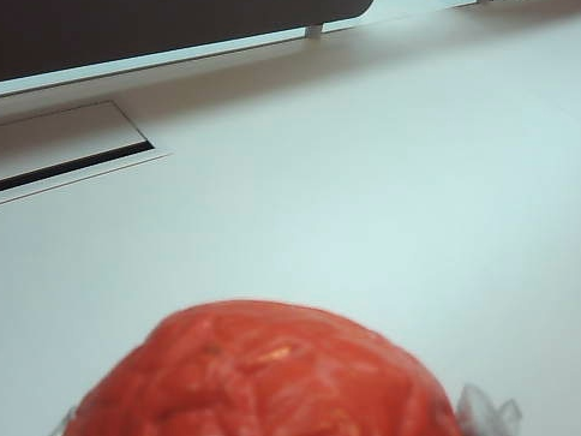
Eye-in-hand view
<question>Measure how far the spot at [220, 191] and the spot at [54, 346] are from each other. Use centimetres. Round it. Answer in JSON.</question>
<answer>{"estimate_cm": 20}</answer>
<question>Depth of the spot at [43, 350] from the viewer? Use centimetres. Round it. Answer in JSON.</question>
<answer>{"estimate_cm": 36}</answer>
<question>Tell me if the spot at [526, 261] is beyond 20 cm from the camera. Answer in JSON.</question>
<answer>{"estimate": true}</answer>
